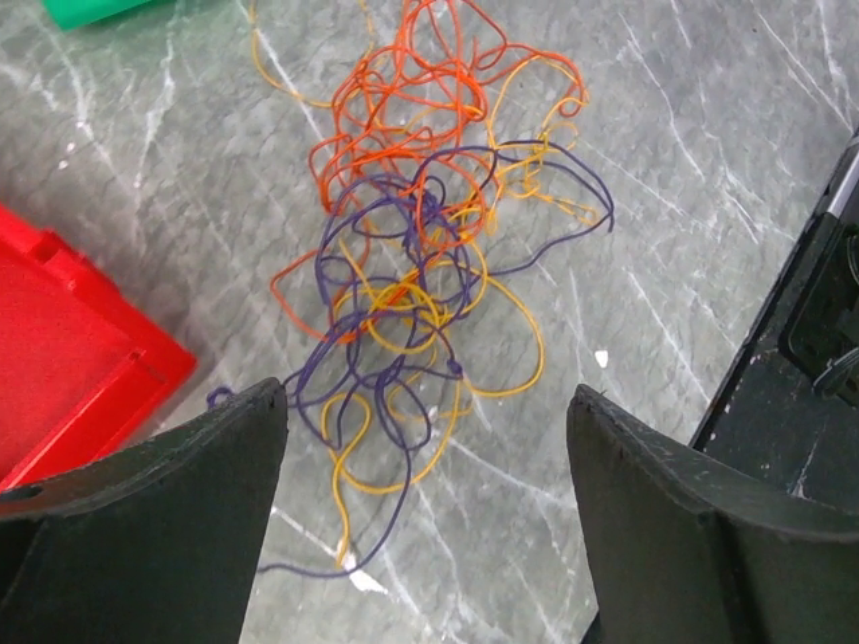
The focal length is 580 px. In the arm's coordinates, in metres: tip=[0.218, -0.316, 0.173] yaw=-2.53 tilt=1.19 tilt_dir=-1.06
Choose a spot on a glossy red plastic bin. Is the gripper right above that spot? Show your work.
Glossy red plastic bin: at (31, 368)
Spot straight below the gripper: (363, 444)
Gap right in the image ~ -0.155 m
Gap up in the image ~ 0.030 m
Image right, in the arm's axes = (cos(yaw), sin(yaw)) = (cos(-2.53), sin(-2.53)) = (-0.819, -0.574)
Image up, in the arm's axes = (-sin(yaw), cos(yaw)) = (0.574, -0.819)
Move = gap right * image right + gap up * image up = -0.155 * (-0.819, -0.574) + 0.030 * (0.574, -0.819) = (0.144, 0.064) m
New position = tip + move = (0.218, -0.316) + (0.144, 0.064) = (0.362, -0.252) m
Distance to move = sqrt(0.144**2 + 0.064**2) = 0.158 m
Lined up (within 0.02 m)? 0.158 >= 0.02, so no
